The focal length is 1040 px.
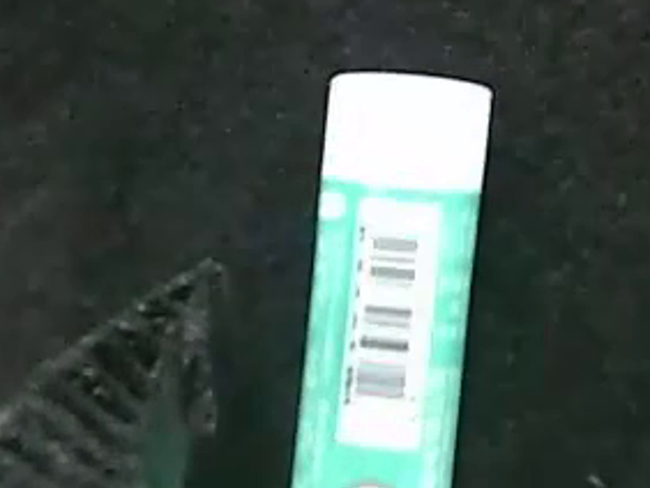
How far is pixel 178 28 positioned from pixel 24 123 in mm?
26

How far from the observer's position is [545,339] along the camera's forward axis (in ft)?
0.470

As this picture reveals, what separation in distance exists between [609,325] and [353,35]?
0.052 m

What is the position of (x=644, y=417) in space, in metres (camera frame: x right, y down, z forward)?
(0.042, 0.023, 0.143)

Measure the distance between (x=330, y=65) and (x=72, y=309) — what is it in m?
0.050

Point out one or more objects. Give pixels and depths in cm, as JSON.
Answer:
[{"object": "glue stick", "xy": [383, 362], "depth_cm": 12.4}]

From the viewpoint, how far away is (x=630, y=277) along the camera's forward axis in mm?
142

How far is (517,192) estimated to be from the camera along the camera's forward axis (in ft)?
0.468

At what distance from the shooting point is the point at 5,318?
0.151 metres

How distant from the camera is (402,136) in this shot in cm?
12.2

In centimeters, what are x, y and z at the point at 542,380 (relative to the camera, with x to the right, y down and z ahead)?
(2.9, 1.8, 14.4)

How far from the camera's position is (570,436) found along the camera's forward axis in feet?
0.471

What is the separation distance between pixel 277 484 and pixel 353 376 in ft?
0.100

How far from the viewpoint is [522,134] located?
14.2 centimetres

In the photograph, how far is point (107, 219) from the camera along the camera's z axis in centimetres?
14.8
